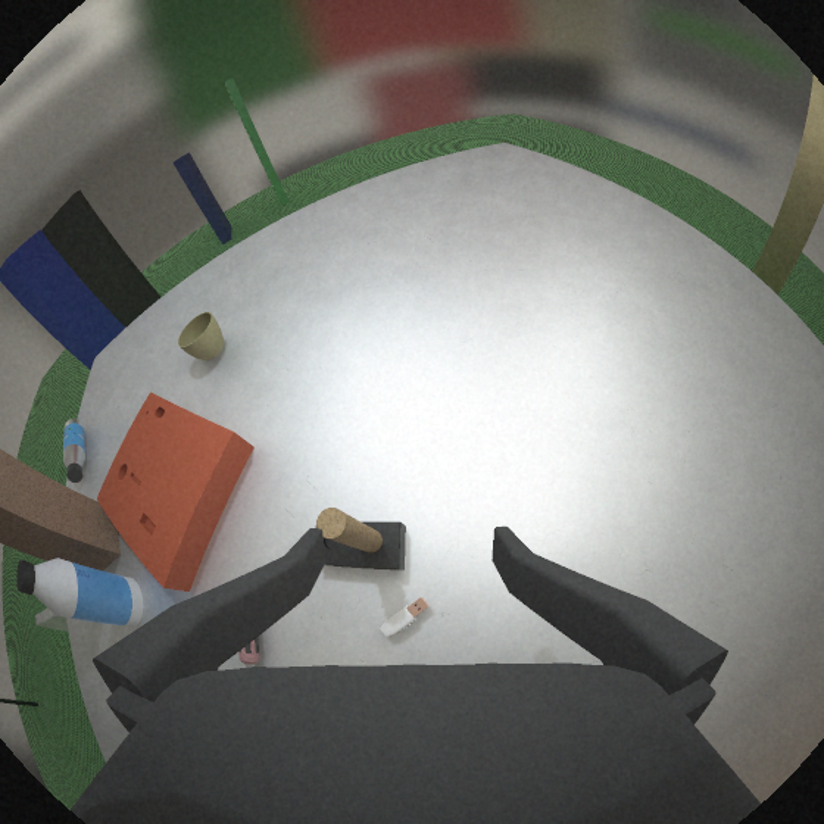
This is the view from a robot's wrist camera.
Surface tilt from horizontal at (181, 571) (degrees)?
90
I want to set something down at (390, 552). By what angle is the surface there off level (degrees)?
1
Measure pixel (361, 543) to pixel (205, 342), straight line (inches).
13
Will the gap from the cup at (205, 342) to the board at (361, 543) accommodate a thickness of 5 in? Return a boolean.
true
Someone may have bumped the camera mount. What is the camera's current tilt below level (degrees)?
58
